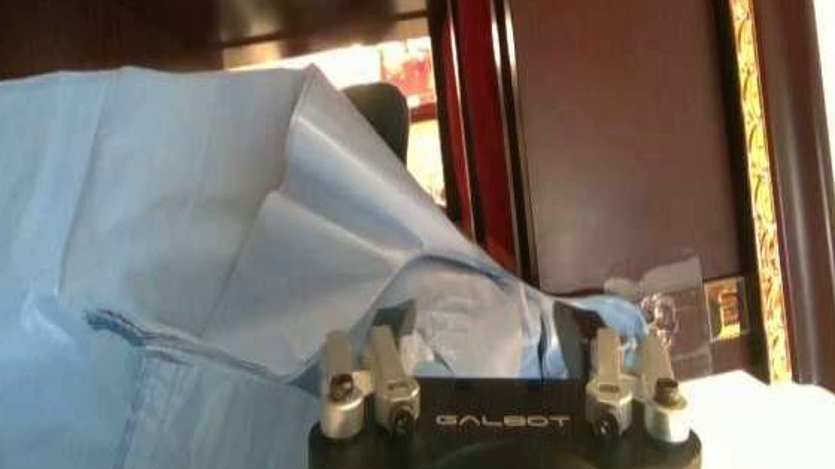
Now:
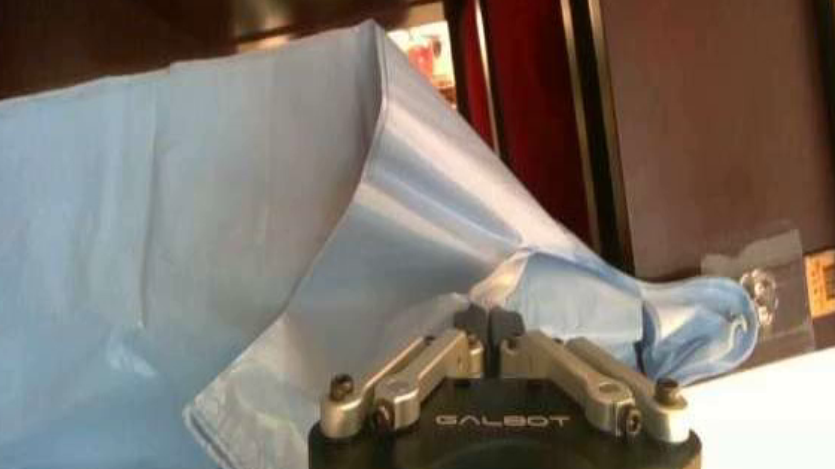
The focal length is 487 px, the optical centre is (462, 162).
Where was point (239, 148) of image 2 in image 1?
[176, 153]
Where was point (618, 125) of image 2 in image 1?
[529, 151]
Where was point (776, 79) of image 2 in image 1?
[682, 116]
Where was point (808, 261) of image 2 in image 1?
[707, 288]
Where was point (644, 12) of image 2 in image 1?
[558, 47]
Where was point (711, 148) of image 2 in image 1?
[618, 177]
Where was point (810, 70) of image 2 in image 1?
[715, 109]
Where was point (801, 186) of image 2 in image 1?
[703, 217]
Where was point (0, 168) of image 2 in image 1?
out of view
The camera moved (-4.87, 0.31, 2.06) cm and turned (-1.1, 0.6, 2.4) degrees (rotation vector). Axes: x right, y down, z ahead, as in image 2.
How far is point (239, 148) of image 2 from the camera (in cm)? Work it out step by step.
In image 1: (176, 153)
Lens distortion: small
Without the rotation = (176, 153) rotated by (1.1, -0.6, -2.4) degrees = (169, 156)
Disparity in x = 169 - 239 = -70 px
Pixels from centre = 169 - 462 = -293 px
Depth = (focal length * move right - pixels from centre * move ahead) / disparity = (487 * (-4.87) - (-293) * 2.06) / (-70) = (-2371.69 - (-603.58)) / (-70) = -1768.11 / (-70) = 25.3 cm
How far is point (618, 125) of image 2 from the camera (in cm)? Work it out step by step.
In image 1: (529, 151)
Lens distortion: small, but non-square pixels can throw off triangulation
Depth: about 26.4 cm
